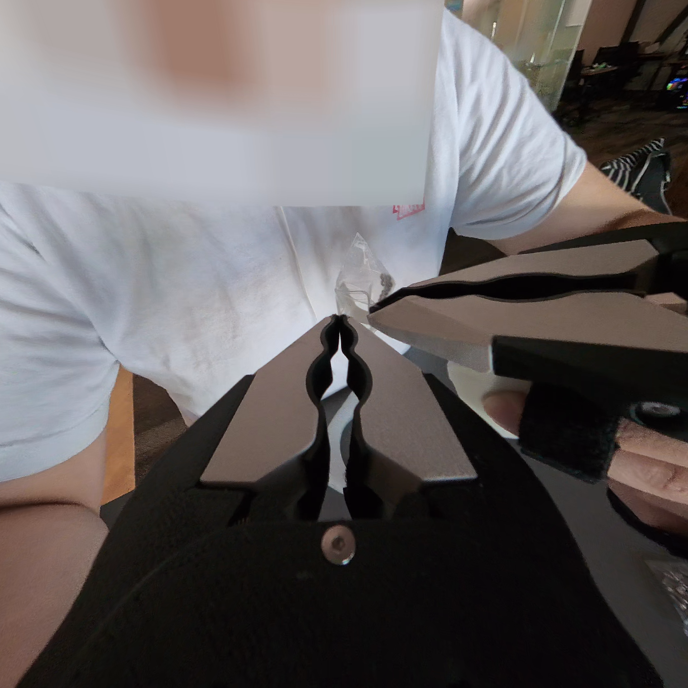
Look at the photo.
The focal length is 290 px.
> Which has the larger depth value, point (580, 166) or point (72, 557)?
point (580, 166)
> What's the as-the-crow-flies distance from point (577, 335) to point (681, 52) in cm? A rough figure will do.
803 cm
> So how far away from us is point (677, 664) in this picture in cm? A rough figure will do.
17 cm
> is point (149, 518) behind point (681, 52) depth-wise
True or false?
false
